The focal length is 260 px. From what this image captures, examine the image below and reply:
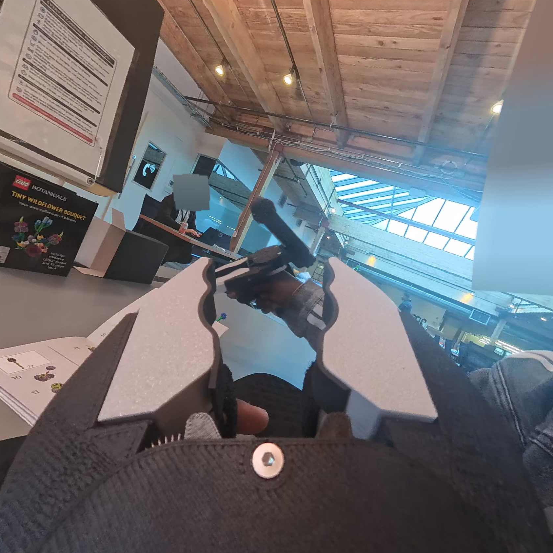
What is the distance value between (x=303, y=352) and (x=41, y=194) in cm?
57.4

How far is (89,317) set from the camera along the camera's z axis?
334mm

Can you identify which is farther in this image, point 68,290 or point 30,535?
point 68,290

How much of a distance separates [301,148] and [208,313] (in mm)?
5414

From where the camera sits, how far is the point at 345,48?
3.083 metres

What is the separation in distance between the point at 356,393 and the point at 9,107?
604 mm

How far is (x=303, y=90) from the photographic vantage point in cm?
405.4

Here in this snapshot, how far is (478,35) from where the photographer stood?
7.882 ft

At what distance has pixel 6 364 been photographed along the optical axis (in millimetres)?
199

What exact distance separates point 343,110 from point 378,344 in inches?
187.22

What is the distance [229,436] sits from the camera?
15.1 cm

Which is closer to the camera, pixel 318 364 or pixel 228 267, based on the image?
pixel 318 364

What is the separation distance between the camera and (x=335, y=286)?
104mm

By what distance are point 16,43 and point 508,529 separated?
2.205 feet

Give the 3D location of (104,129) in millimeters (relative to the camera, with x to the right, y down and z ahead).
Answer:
(-340, -289, 517)

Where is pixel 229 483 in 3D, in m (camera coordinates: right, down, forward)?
(-0.008, 0.036, 0.046)

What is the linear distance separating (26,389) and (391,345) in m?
0.246

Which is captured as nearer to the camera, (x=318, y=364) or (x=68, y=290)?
(x=318, y=364)

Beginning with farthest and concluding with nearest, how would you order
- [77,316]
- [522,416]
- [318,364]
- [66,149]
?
[66,149] → [77,316] → [522,416] → [318,364]

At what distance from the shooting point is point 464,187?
12.818ft

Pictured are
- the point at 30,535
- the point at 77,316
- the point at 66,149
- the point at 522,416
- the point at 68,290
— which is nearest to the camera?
the point at 30,535

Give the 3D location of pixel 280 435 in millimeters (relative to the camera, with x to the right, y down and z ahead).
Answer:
(4, 149, 245)

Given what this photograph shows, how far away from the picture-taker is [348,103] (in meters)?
3.911
